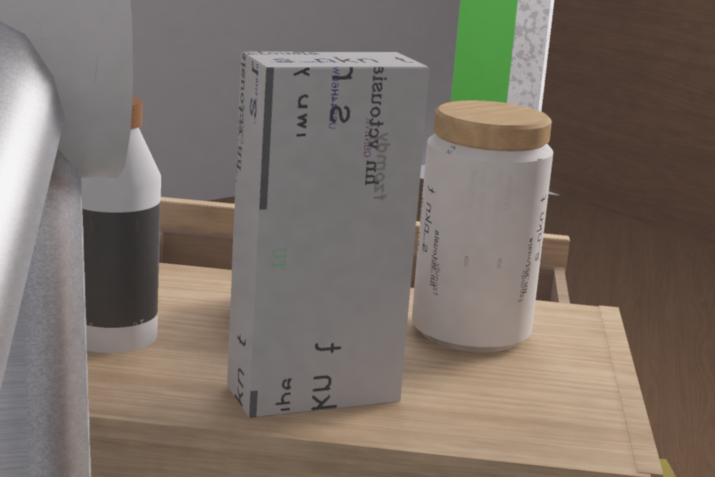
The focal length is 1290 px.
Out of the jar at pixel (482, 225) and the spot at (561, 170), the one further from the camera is the spot at (561, 170).
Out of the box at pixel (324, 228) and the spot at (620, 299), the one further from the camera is the spot at (620, 299).
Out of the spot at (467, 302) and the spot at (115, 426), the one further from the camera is the spot at (467, 302).
